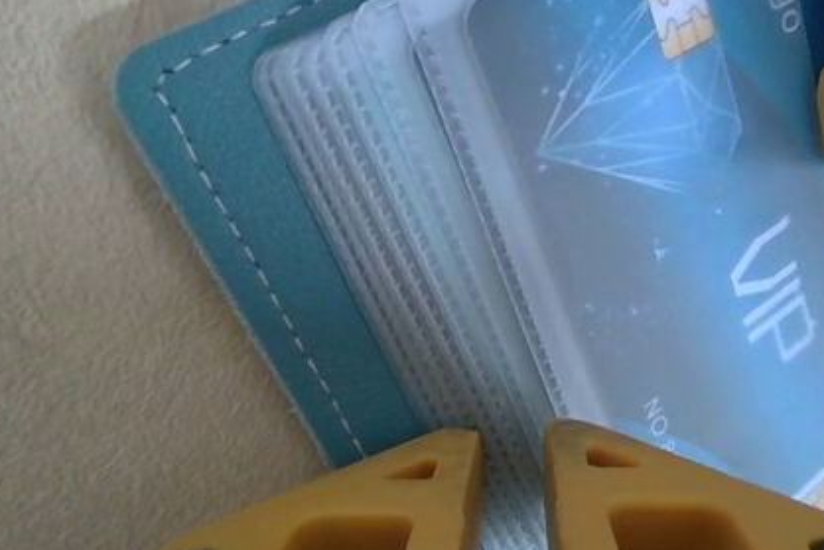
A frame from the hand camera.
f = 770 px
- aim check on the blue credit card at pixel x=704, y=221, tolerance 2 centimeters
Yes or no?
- no
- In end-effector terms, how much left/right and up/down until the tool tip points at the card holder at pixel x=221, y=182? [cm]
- left: 2.9 centimeters, up: 3.7 centimeters
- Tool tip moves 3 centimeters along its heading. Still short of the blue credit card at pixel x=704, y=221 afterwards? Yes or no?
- no
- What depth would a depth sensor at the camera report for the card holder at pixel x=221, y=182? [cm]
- approx. 7.8 centimeters
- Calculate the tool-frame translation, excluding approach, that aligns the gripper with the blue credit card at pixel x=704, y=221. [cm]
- right: 2.5 centimeters, up: 2.4 centimeters
